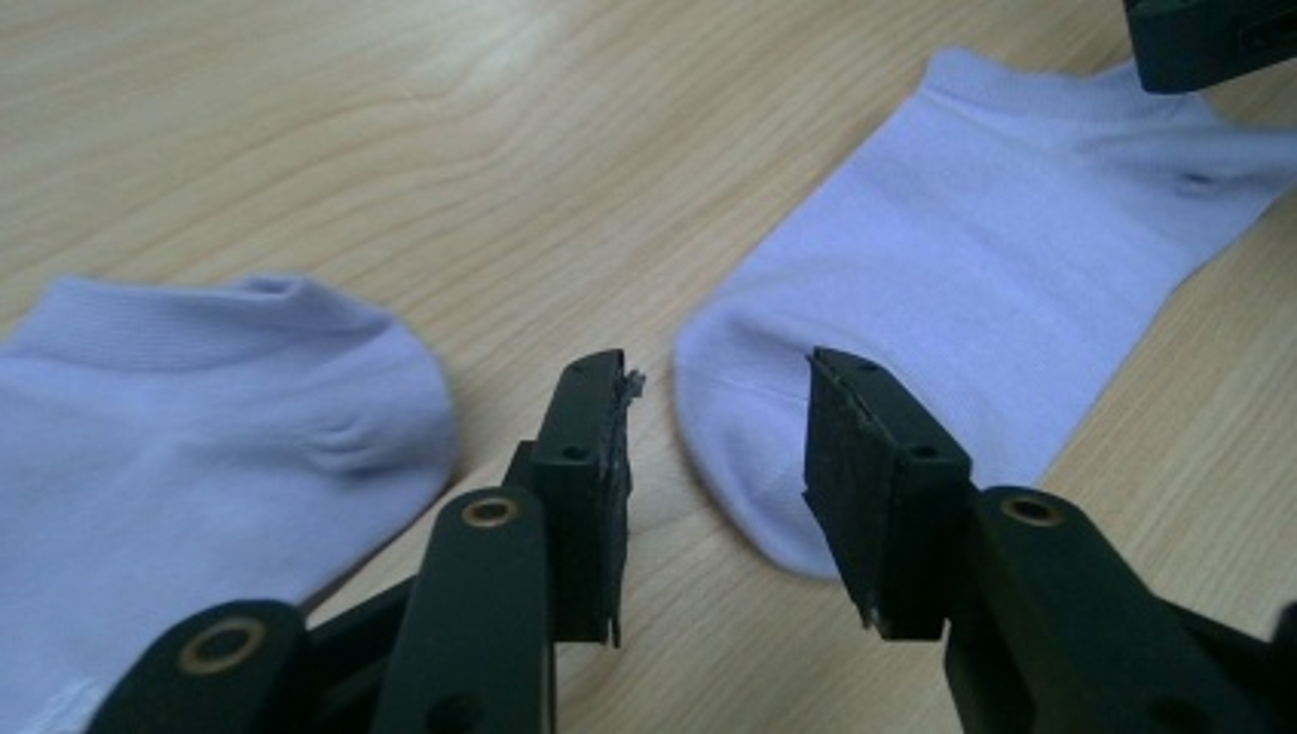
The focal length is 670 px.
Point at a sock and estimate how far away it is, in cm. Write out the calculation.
Position in the image: (980, 261)
Endpoints: (842, 165), (1093, 403)
Size in the image = sqrt((1093 - 842)^2 + (403 - 165)^2) = 346 px
Real size: about 8.4 cm
Distance from the camera = focal length * real size / size in the image = 670 * 8.4 / 346 = 16.3 cm
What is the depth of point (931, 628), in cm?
7.6
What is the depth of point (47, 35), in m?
0.18
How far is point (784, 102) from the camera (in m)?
0.19
